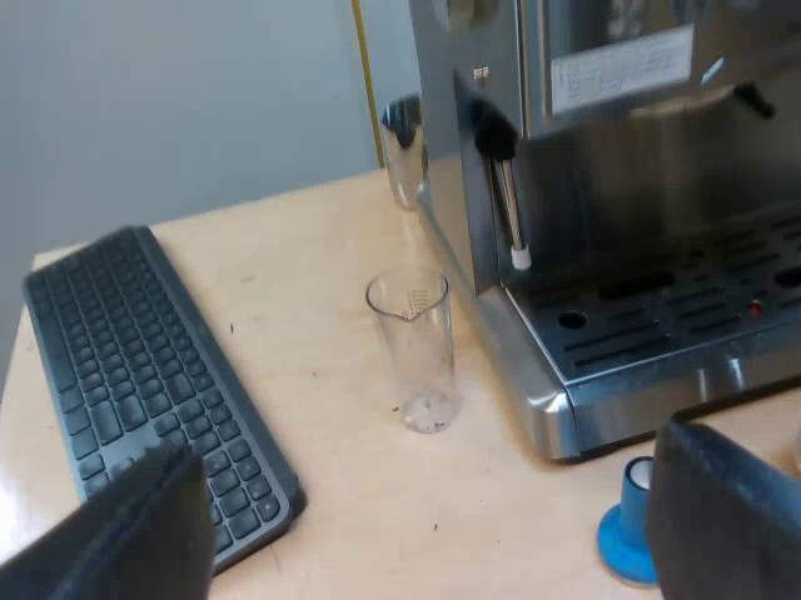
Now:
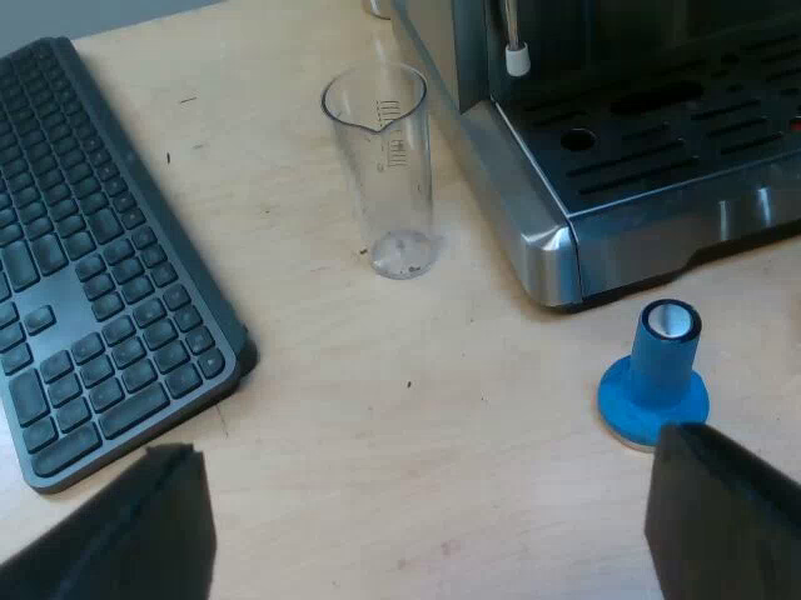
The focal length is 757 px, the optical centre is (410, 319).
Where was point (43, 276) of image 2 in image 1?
[126, 432]
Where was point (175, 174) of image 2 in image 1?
[238, 342]
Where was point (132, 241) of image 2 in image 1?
[202, 402]
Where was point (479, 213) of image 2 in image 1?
[494, 376]
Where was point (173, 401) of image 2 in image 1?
[236, 542]
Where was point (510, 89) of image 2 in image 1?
[516, 277]
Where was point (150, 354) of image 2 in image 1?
[217, 500]
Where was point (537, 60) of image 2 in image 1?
[540, 253]
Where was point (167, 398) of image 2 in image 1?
[230, 538]
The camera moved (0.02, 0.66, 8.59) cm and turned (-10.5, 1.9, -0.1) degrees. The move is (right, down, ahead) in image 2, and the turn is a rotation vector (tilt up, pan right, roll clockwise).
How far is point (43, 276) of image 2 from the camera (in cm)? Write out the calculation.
In image 1: (126, 432)
Lens distortion: small
Corrected for the turn = (126, 432) rotated by (10.5, -1.9, 0.1) degrees = (100, 292)
Parallax in x = 100 − 43 = 57 px
Pixels from centre = 100 − 410 = -310 px
Depth = (focal length × move right − pixels from centre × move ahead) / parallax = (757 × 0.02 − (-310) × 8.59) / 57 = (15.14 − (-2662.9)) / 57 = 2678.04 / 57 = 47.0 cm
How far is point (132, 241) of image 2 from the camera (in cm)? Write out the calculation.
In image 1: (202, 402)
Lens distortion: small
Corrected for the turn = (202, 402) rotated by (10.5, -1.9, 0.1) degrees = (175, 263)
Parallax in x = 175 − 132 = 43 px
Pixels from centre = 175 − 410 = -235 px
Depth = (focal length × move right − pixels from centre × move ahead) / parallax = (757 × 0.02 − (-235) × 8.59) / 43 = (15.14 − (-2018.65)) / 43 = 2033.79 / 43 = 47.3 cm
